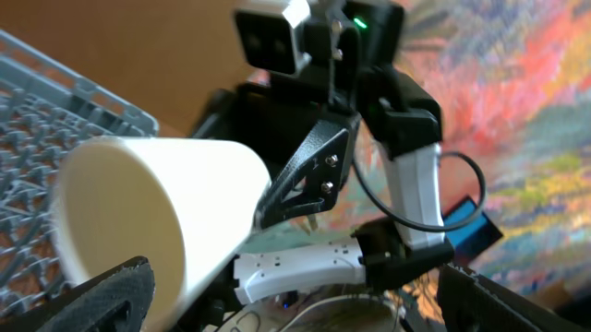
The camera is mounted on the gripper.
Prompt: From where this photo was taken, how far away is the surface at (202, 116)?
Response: 20.1 cm

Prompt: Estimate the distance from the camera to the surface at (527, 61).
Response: 96.8 cm

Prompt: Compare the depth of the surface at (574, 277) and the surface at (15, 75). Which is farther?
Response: The surface at (574, 277)

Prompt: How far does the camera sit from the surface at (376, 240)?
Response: 43.7 cm

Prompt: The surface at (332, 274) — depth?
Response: 42.8 cm

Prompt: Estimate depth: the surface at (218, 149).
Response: 14.4 cm

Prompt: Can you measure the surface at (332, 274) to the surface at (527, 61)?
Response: 101.6 cm

